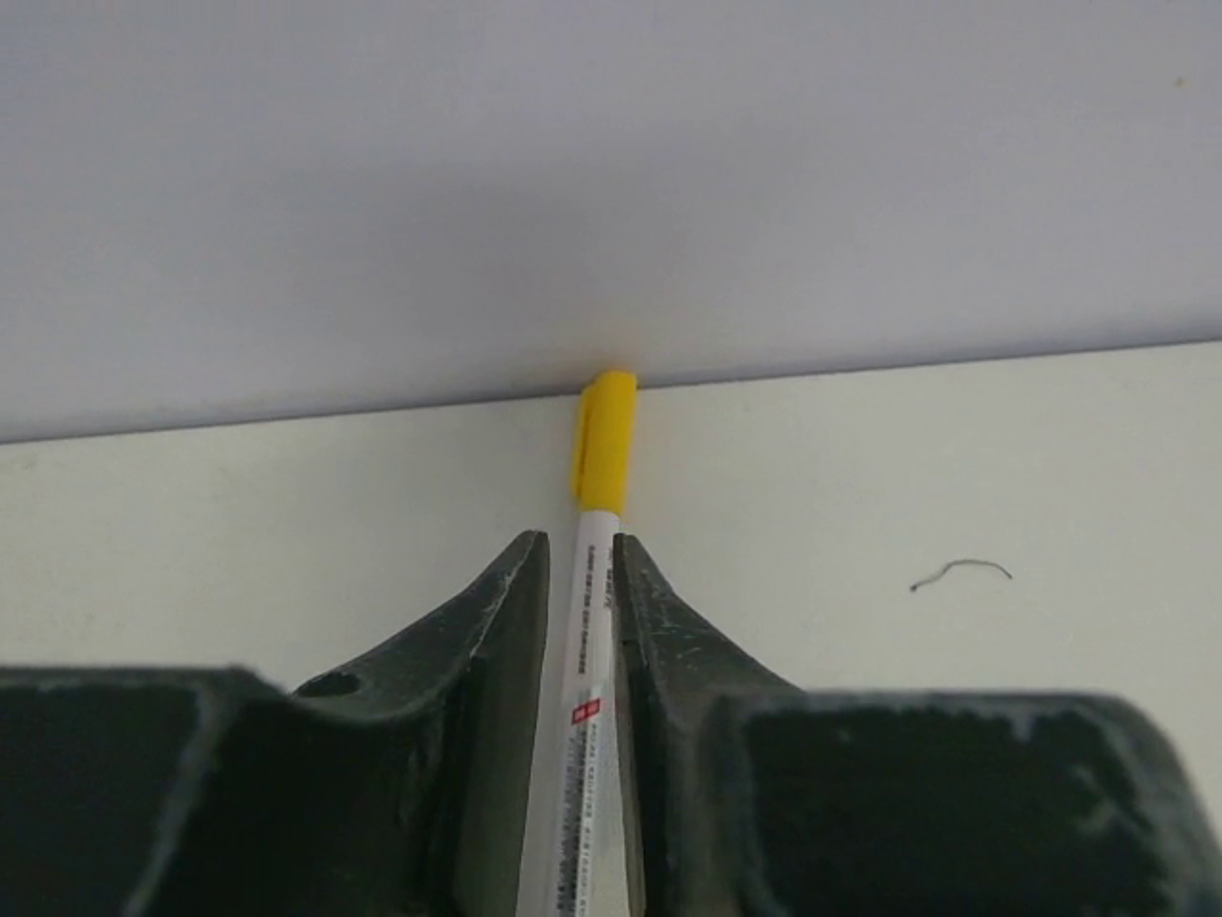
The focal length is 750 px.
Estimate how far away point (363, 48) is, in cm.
10.5
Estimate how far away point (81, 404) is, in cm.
16.7
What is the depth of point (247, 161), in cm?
11.8
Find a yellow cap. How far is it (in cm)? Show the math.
Pixel: (608, 400)
Opposite edges: (575, 438), (628, 444)
Apparent span = sqrt((628 - 575)**2 + (444 - 438)**2) = 53 px
Actual span ~ 1.4 cm
Depth = focal length * actual span / apparent span = 750 * 1.4 / 53 = 19.8 cm
